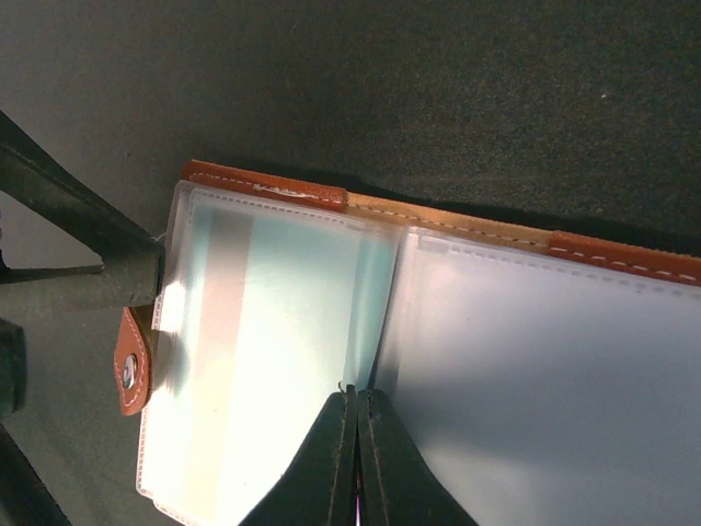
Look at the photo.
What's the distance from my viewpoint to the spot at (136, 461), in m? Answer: 0.16 m.
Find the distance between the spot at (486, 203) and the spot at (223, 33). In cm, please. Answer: 9 cm.
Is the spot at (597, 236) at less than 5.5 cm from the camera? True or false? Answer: False.
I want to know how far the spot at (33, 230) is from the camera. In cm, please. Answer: 20 cm.
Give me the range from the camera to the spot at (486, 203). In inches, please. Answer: 3 in.
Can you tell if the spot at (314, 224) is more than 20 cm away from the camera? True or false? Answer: False.
